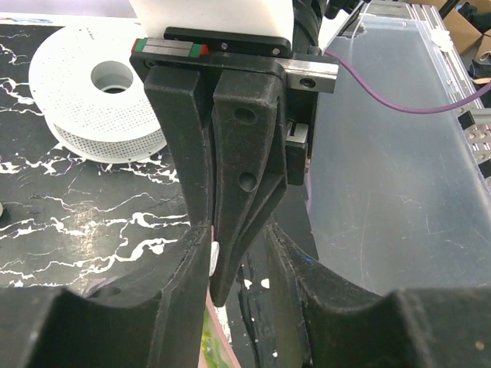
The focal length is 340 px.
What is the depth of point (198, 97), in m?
0.125
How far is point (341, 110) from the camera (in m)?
0.614
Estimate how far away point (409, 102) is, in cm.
66.6
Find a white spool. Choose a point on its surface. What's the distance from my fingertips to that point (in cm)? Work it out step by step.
Where the fingertips would meet: pixel (236, 229), depth ≈ 14.9 cm
White spool: pixel (100, 93), depth ≈ 43.6 cm
Forward = object depth − fingertip depth = 43.6 − 14.9 = 28.7 cm
Right of the fingertips ≈ -18.2 cm
Down from the fingertips ≈ -14.3 cm
Total distance = √(forward² + right² + down²) = √(28.7² + (-18.2)² + (-14.3)²) = 36.9 cm
